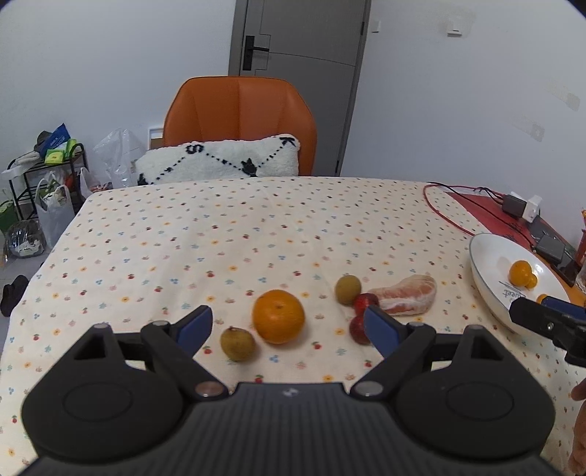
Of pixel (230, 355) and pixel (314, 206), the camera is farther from pixel (314, 206).
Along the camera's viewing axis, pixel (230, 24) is 120.6 centimeters out.
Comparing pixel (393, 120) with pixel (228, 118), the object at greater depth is pixel (393, 120).
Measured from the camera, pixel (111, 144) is 122.2 centimeters away.
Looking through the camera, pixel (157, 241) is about 29.2 centimeters away.
